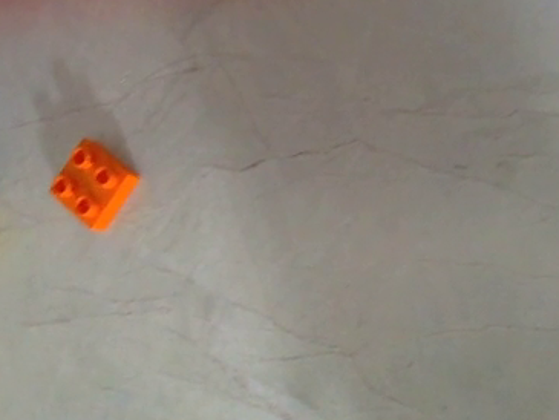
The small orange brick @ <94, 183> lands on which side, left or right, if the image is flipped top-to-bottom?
left
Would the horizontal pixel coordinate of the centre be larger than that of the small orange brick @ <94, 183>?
yes
